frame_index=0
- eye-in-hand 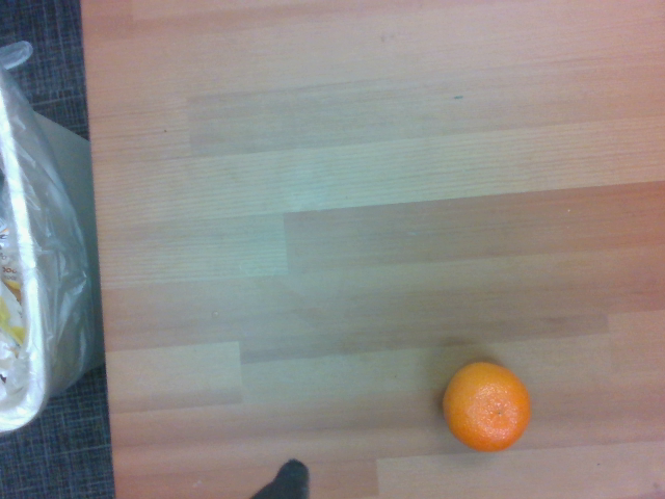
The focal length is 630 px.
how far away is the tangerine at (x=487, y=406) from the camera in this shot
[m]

0.343

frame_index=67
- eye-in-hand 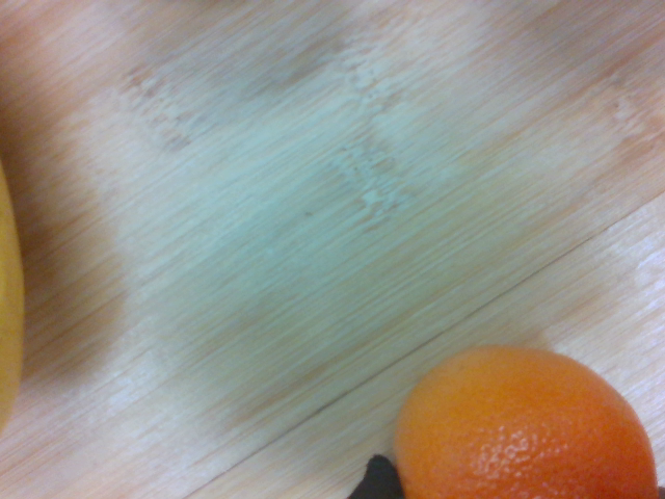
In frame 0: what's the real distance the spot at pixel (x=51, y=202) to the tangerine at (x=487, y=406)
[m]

0.371

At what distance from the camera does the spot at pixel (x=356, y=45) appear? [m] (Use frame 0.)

0.381

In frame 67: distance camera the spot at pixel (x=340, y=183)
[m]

0.131

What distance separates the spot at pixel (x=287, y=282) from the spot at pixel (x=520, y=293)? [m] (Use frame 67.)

0.049

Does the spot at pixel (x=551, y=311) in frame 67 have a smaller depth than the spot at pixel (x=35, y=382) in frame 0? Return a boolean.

true

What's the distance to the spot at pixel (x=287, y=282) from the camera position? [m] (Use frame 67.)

0.133

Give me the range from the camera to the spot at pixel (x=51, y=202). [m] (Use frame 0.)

0.508

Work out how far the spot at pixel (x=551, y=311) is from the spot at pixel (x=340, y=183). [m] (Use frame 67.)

0.052

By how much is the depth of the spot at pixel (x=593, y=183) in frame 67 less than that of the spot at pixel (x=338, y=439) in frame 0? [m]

0.245

